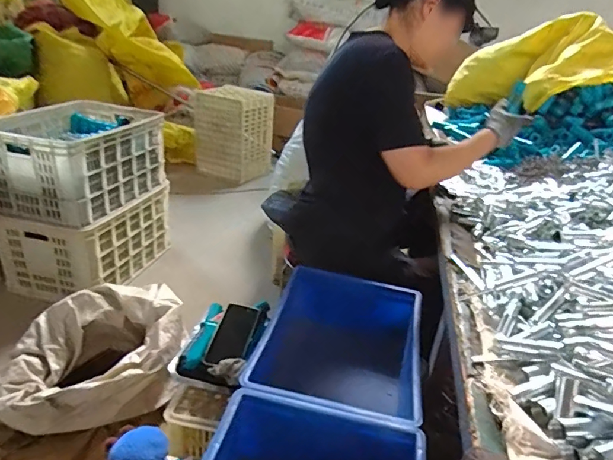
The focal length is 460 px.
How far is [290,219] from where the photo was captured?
4.014 ft

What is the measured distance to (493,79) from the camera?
1840mm

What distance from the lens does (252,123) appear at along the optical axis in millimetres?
2482

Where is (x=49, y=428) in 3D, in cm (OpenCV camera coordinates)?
(-51.2, 39.7, 93.7)

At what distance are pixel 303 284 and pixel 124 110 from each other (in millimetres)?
992

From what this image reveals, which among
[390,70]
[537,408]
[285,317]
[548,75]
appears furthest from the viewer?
[548,75]

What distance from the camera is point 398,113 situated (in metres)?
1.230

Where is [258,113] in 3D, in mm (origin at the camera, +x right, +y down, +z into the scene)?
(-262, -638, 2544)

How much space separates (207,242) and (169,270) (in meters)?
0.234

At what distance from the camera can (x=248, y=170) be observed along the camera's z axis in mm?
2488

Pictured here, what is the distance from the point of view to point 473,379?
540 mm

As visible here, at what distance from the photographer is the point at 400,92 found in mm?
1179

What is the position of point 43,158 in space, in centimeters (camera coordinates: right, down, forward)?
(-68.2, -18.6, 123.6)

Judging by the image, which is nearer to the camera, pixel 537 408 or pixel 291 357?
pixel 537 408

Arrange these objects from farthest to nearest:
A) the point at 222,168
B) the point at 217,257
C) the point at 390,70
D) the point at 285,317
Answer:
the point at 222,168 > the point at 217,257 > the point at 390,70 > the point at 285,317

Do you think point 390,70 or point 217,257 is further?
point 217,257

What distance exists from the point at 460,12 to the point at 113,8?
2122mm

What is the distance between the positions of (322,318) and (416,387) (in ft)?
1.004

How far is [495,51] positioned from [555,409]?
165.7cm

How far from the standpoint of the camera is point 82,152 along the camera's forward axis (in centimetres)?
125.4

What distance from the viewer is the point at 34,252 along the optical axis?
138.6cm

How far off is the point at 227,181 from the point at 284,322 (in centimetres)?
158.1

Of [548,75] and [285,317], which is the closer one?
[285,317]
